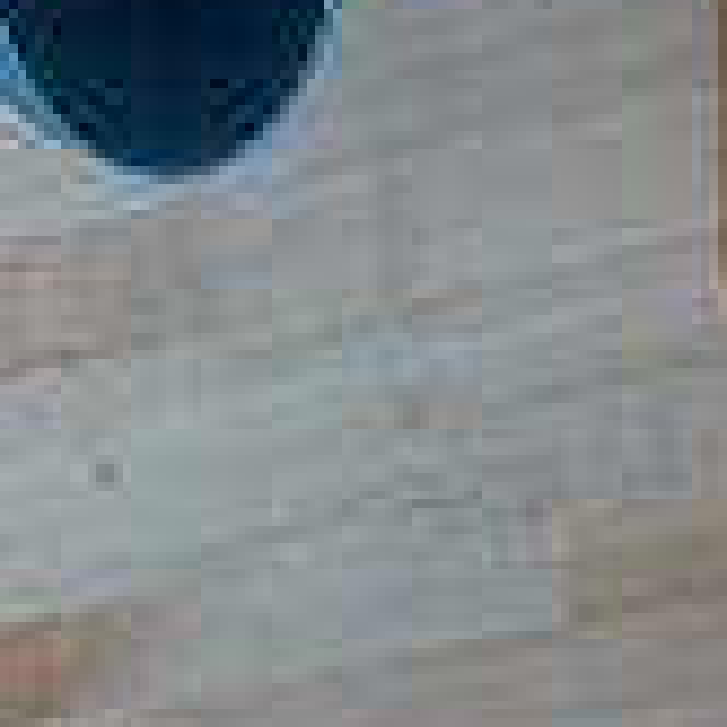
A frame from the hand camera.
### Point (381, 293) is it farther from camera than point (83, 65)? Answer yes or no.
Yes.

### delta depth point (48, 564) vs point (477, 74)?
5.7 cm.

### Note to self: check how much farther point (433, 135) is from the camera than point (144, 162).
11.1 cm.

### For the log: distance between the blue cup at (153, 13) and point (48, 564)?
16.8 cm.

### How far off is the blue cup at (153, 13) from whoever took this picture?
29.6 cm.

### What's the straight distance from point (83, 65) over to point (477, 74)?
12.9 cm.

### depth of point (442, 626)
40.4 cm.

